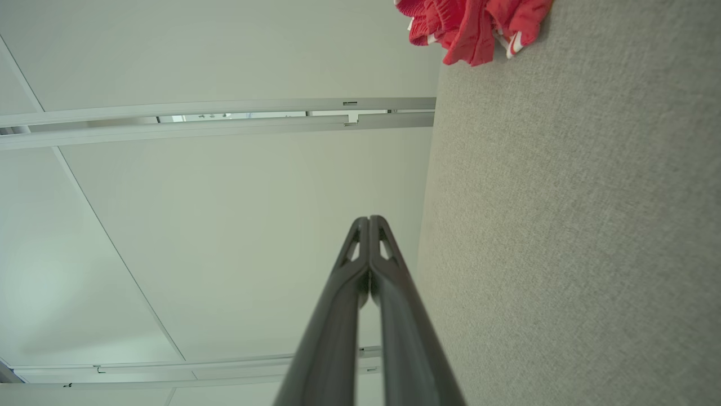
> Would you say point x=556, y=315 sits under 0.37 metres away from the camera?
Yes
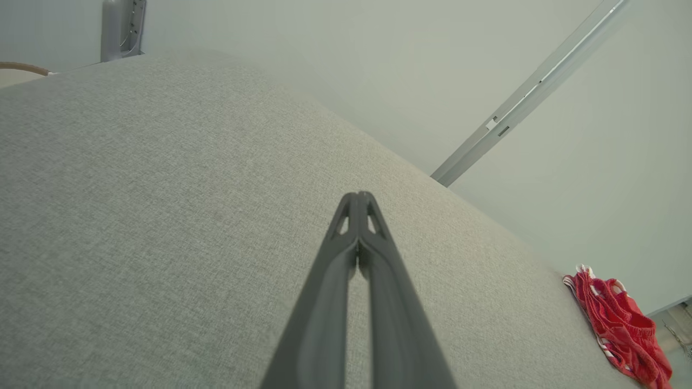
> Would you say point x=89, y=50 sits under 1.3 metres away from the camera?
Yes
